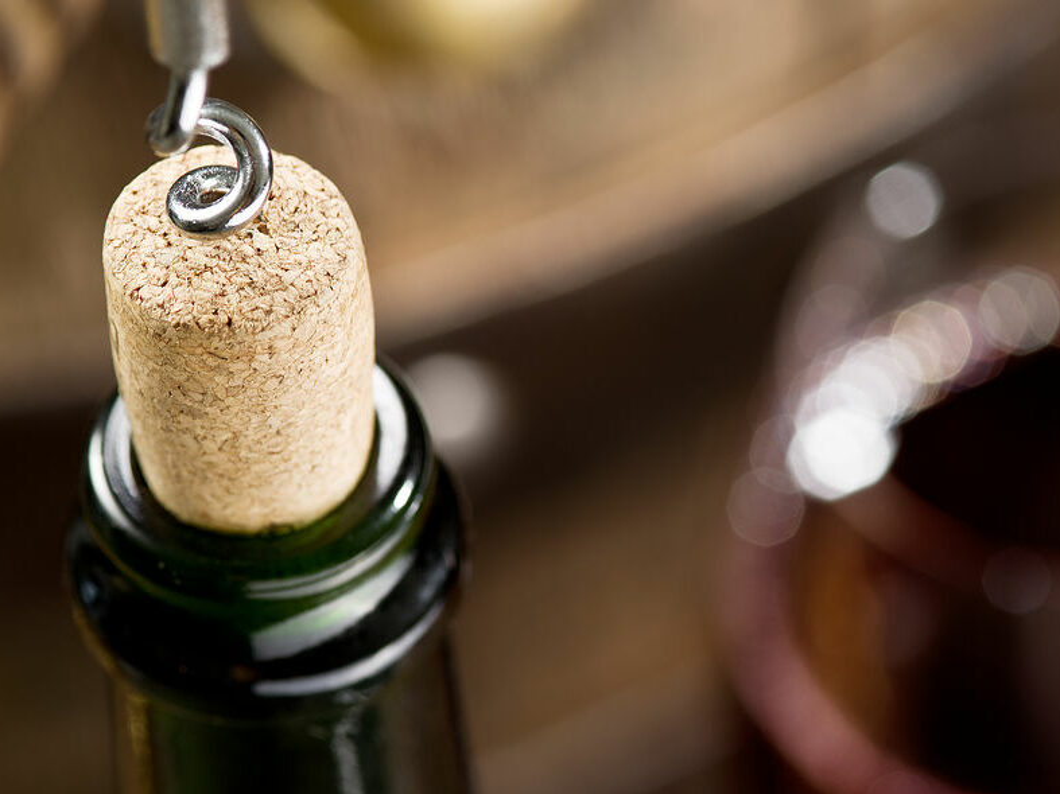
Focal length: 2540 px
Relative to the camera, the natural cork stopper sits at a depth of 18.8 cm.
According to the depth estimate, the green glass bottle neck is 20.2 cm from the camera.
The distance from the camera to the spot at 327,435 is 19.8 cm.
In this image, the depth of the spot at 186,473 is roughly 19.8 cm.
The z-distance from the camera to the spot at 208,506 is 20.1 cm.
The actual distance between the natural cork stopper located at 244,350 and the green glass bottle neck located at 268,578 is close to 2.3 cm.
